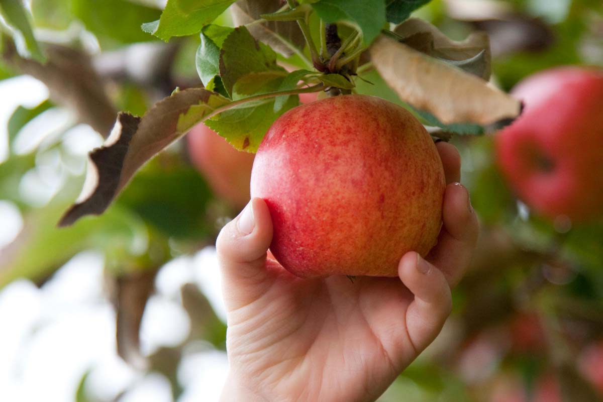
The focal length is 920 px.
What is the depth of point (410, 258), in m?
0.378
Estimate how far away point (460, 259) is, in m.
0.435
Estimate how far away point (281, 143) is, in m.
0.384
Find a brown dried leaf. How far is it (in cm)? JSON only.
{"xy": [136, 147], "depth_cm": 35.0}
